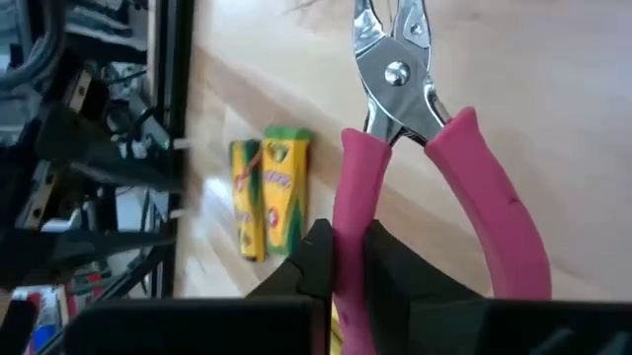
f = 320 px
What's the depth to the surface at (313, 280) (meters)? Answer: Roughly 0.066 meters from the viewpoint.
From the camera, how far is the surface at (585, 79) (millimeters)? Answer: Its depth is about 106 millimeters.
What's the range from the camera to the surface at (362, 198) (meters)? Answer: 0.093 meters, roughly.
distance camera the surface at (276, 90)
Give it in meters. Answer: 0.247 meters from the camera.
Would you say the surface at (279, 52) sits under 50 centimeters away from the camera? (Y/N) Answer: Y
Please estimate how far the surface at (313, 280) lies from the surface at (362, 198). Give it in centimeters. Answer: My estimate is 3.4 centimeters.
